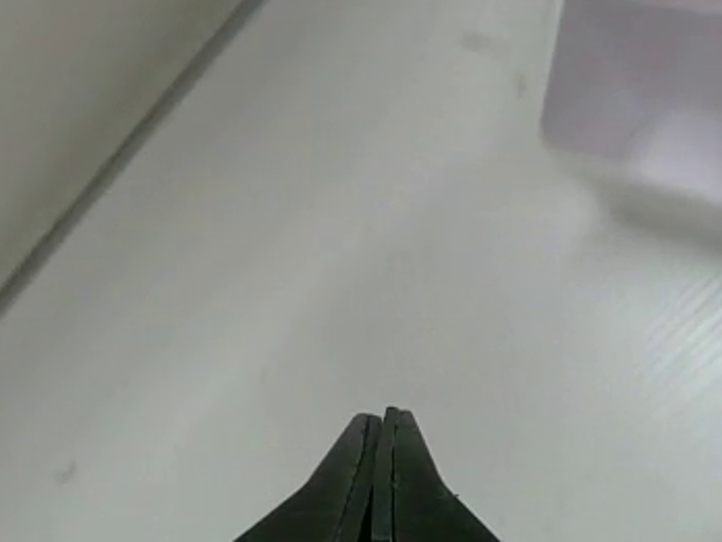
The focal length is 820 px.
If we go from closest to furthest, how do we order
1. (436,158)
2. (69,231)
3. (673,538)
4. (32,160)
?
(673,538), (436,158), (32,160), (69,231)

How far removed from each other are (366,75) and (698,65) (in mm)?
181

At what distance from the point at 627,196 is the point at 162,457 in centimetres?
27.0

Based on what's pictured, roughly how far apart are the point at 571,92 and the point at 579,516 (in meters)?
0.158

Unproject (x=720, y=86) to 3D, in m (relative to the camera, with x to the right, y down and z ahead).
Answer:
(0.120, -0.062, 0.269)

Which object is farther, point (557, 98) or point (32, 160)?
point (32, 160)

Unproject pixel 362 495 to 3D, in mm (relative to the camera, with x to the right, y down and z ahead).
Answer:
(0, 28, 101)

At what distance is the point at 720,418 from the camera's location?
0.936ft

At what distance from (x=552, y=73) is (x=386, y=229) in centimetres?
13.8

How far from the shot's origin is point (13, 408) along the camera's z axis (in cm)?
49.8

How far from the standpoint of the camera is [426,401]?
0.351 m

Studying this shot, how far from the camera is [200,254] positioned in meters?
0.439

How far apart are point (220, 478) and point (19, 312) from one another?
0.192m

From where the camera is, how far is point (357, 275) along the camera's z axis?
38.3 centimetres

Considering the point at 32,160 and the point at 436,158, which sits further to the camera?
the point at 32,160

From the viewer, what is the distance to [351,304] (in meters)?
0.382

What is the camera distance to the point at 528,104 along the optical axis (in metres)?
0.353

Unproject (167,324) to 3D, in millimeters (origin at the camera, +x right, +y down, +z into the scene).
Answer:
(-103, 29, 442)

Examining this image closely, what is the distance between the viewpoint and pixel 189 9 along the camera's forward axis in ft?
1.480

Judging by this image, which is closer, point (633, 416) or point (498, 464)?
point (633, 416)

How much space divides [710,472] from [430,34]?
23.0 cm

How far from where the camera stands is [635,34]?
254mm

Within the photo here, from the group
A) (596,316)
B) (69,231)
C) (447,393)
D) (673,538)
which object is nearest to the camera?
(673,538)
